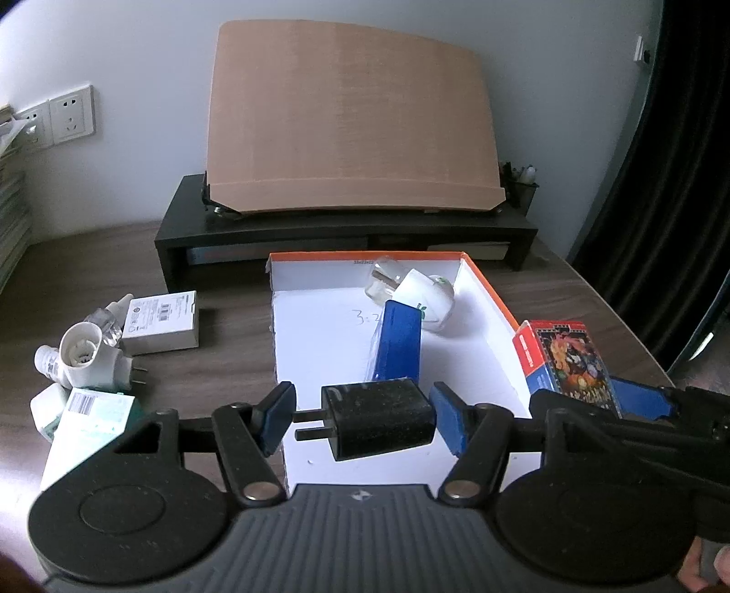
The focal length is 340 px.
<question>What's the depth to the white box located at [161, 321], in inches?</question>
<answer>11.2 in</answer>
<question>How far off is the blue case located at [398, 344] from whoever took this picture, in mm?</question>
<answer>257 mm</answer>
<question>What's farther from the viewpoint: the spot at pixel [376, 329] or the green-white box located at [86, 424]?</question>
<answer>the spot at pixel [376, 329]</answer>
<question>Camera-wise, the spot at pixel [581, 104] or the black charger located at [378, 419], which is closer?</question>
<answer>the black charger located at [378, 419]</answer>
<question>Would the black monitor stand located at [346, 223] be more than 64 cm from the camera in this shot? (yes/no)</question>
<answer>no</answer>
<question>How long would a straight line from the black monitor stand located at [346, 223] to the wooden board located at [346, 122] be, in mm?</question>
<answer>133 mm</answer>
